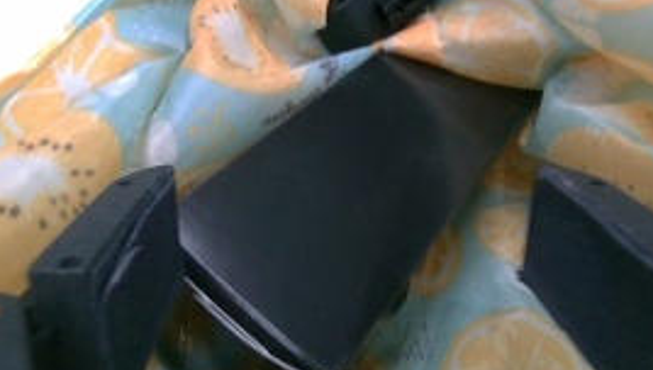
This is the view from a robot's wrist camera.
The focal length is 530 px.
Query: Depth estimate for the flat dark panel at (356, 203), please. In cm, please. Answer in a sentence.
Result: The z-distance from the camera to the flat dark panel at (356, 203) is 12.7 cm.
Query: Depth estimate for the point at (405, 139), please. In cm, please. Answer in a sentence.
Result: The z-distance from the camera to the point at (405, 139) is 14.5 cm.
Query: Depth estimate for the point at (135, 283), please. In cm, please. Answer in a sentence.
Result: The z-distance from the camera to the point at (135, 283) is 7.0 cm.
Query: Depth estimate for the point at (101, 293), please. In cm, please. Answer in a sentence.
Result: The z-distance from the camera to the point at (101, 293) is 6.1 cm.
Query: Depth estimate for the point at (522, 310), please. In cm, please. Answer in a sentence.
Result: The z-distance from the camera to the point at (522, 310) is 15.8 cm.
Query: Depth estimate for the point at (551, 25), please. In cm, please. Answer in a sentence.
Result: The z-distance from the camera to the point at (551, 25) is 15.0 cm.
